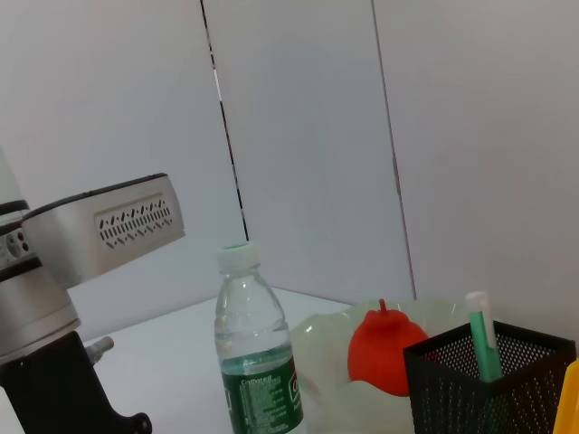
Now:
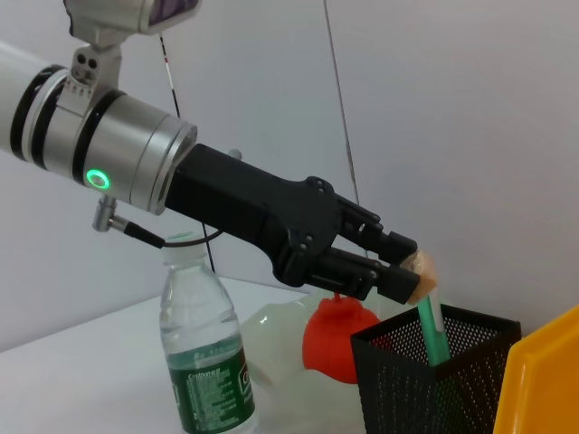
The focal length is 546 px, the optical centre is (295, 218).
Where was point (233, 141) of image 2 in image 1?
[280, 152]
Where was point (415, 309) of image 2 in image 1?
[467, 325]
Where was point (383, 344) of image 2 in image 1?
[434, 358]
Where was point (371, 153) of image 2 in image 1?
[418, 166]
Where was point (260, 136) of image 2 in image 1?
[306, 148]
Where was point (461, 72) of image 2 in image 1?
[514, 88]
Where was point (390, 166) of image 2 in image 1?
[438, 180]
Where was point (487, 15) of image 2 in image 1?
[541, 32]
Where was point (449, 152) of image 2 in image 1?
[499, 167]
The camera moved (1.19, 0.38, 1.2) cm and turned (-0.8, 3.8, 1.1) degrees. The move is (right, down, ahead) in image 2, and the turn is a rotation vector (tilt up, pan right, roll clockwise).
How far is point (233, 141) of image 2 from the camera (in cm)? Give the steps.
Match in image 1: (280, 152)
Lens distortion: small
With the camera's turn undone = (280, 152) rotated by (0.8, -3.8, -1.1) degrees = (242, 145)
Shift in x = 242 − 233 = 9 px, too small to triangulate
Depth by eye ≈ 84.7 cm
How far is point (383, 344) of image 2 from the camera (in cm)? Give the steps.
Match in image 1: (434, 358)
Lens distortion: small
With the camera's turn undone = (434, 358) rotated by (0.8, -3.8, -1.1) degrees = (398, 346)
Shift in x = 398 − 383 = 15 px
Pixels from centre = 398 − 295 = 103 px
Depth = (focal length × move right − pixels from centre × move ahead) ÷ shift = (546 × 1.19 − 103 × 1.2) ÷ 15 = (649.74 − 123.6) ÷ 15 = 526.14 ÷ 15 = 35.1 cm
